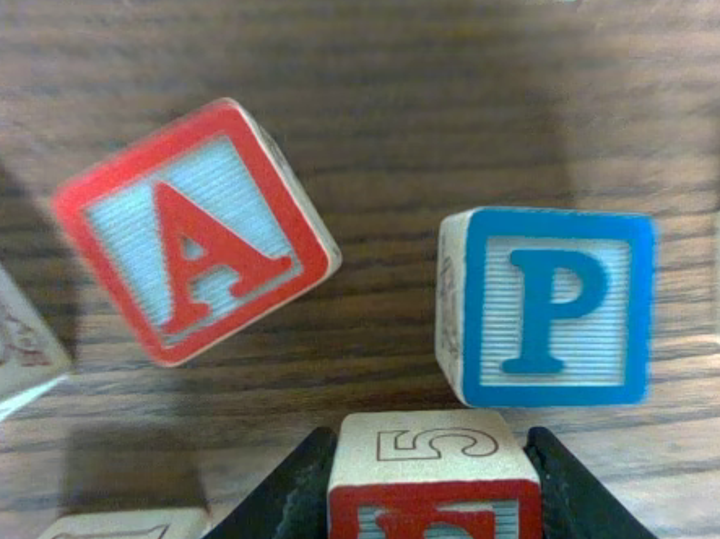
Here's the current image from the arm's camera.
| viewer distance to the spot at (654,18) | 10.4 cm |
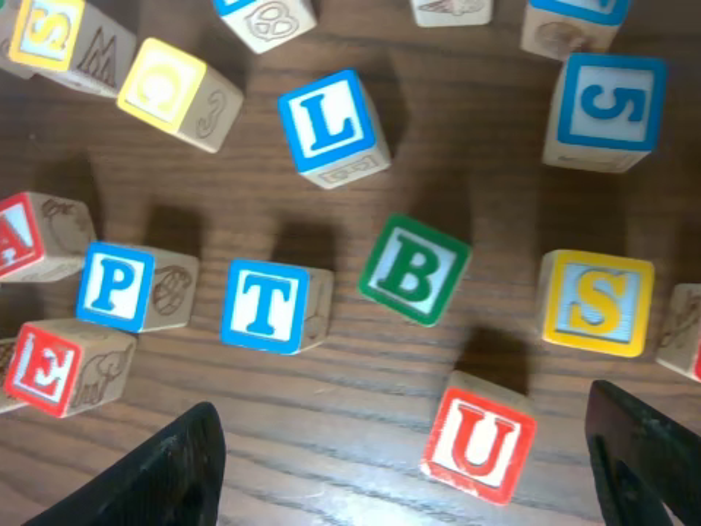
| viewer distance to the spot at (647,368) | 16.3 cm |
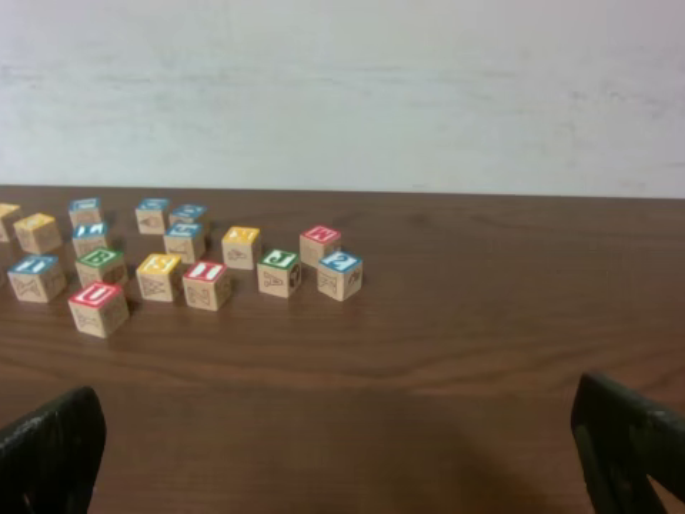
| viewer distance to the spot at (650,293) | 43.1 cm |
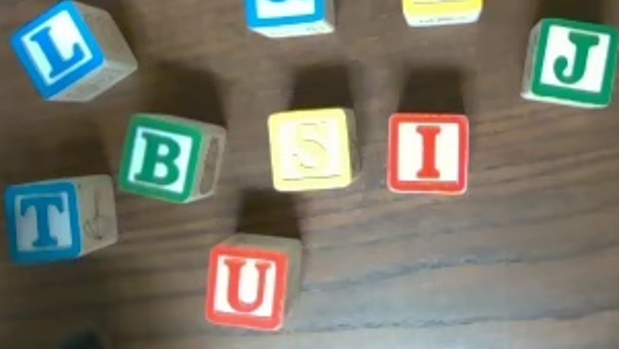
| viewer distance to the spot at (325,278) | 29.3 cm |
